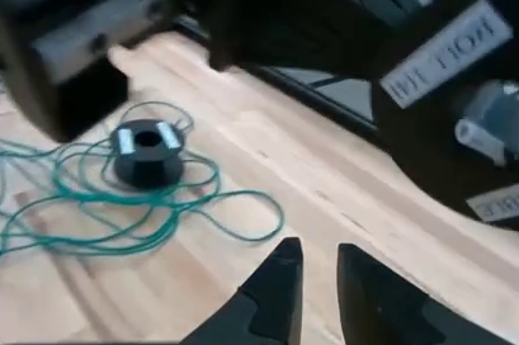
Coming at the black spool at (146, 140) from the side nearest the gripper: is that from the right or left in the image?
=> Right
Would tapping the black spool from the right move it closer to the middle of the image?
=> No
